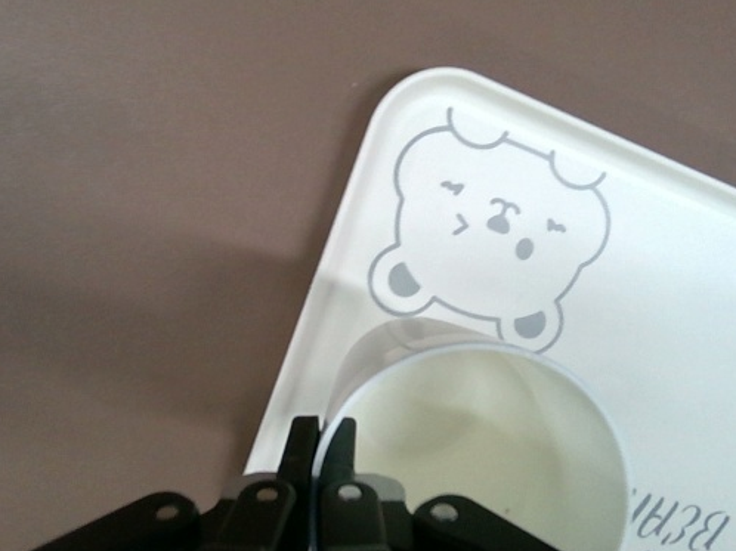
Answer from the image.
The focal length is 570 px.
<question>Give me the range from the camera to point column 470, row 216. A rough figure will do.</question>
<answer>The camera is 24 cm from point column 470, row 216.</answer>
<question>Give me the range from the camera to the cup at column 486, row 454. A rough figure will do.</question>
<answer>The camera is 19 cm from the cup at column 486, row 454.</answer>
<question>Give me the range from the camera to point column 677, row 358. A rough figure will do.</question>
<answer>The camera is 27 cm from point column 677, row 358.</answer>
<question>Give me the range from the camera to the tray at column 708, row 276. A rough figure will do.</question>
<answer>The camera is 27 cm from the tray at column 708, row 276.</answer>
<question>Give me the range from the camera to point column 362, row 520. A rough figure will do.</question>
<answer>The camera is 11 cm from point column 362, row 520.</answer>
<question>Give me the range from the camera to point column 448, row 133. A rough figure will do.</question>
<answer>The camera is 24 cm from point column 448, row 133.</answer>
